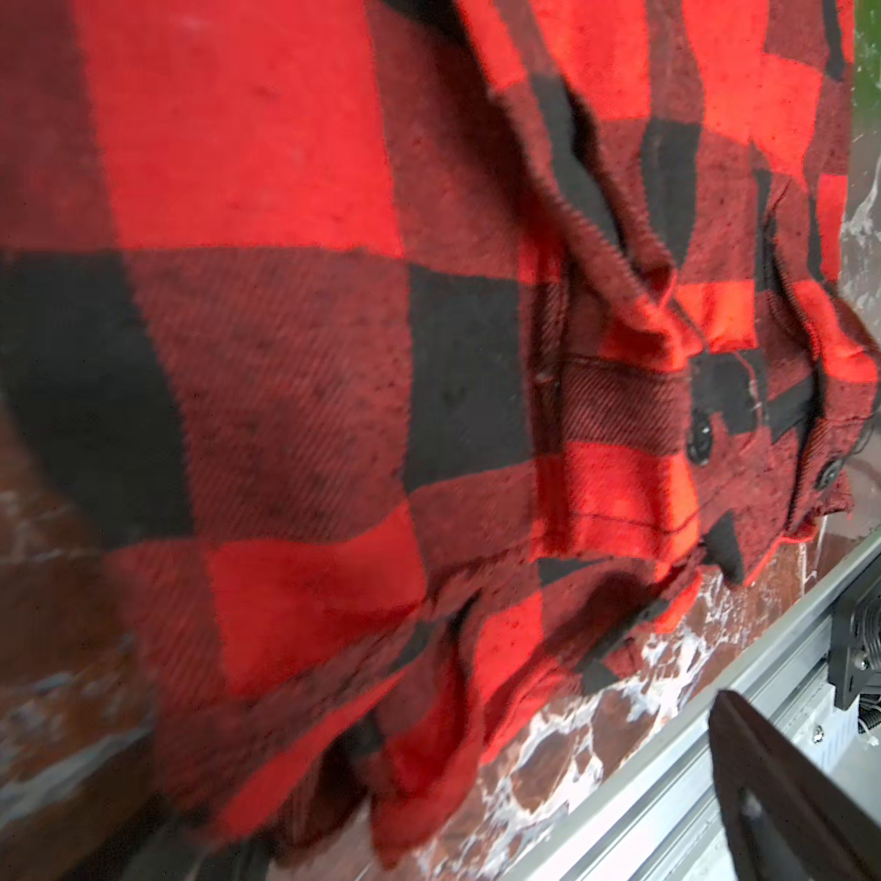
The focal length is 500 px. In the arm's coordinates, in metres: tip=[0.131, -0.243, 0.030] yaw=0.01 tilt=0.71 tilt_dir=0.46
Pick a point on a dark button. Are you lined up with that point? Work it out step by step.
Dark button: pixel (701, 432)
Where the gripper would land if it went straight down: (466, 700)
Error right in the picture ≈ 0.056 m
Error up in the picture ≈ 0.048 m
Picture right, in the arm's axes = (cos(yaw), sin(yaw)) = (cos(0.01), sin(0.01)) = (1.000, 0.010)
Picture up, in the arm's axes = (-sin(yaw), cos(yaw)) = (-0.010, 1.000)
Move = error right × picture right + error up × picture up = 0.056 × (1.000, 0.010) + 0.048 × (-0.010, 1.000) = (0.056, 0.049) m
Target = tip + move = (0.131, -0.243) + (0.056, 0.049) = (0.187, -0.194) m
Length of the move = √(0.056² + 0.049²) = 0.074 m
Lined up (within 0.02 m)? 0.074 ≥ 0.02, so no
